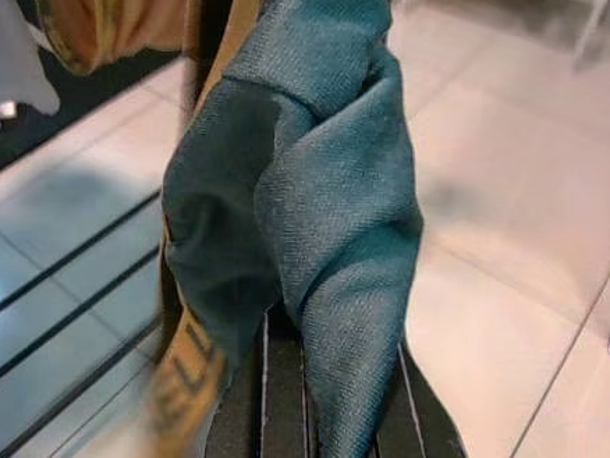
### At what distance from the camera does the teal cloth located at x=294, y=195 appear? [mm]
Estimated at 79 mm.

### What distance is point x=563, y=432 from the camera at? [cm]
Close to 91.0 cm.

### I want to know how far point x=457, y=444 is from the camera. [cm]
About 7.0 cm.

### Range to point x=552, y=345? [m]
That's 1.014 m.

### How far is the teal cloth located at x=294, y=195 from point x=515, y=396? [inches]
38.4 in

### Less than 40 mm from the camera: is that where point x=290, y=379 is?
nope

